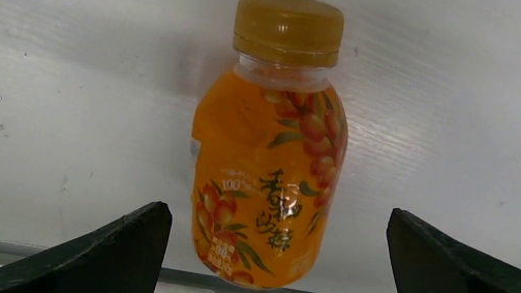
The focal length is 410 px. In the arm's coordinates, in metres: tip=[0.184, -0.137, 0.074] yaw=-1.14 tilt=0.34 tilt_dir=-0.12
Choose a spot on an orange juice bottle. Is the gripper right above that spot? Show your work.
Orange juice bottle: pixel (269, 124)
Spot straight below the gripper: (275, 204)
Error right in the image ~ -0.001 m
Error up in the image ~ 0.030 m
Image right, in the arm's axes = (cos(yaw), sin(yaw)) = (cos(-1.14), sin(-1.14)) = (0.418, -0.909)
Image up, in the arm's axes = (-sin(yaw), cos(yaw)) = (0.909, 0.418)
Move = error right * image right + error up * image up = -0.001 * (0.418, -0.909) + 0.030 * (0.909, 0.418) = (0.027, 0.013) m
Goal = tip + move = (0.184, -0.137) + (0.027, 0.013) = (0.211, -0.124) m
Length of the move = sqrt(0.027**2 + 0.013**2) = 0.030 m
Lined up (within 0.02 m)? 0.030 >= 0.02, so no
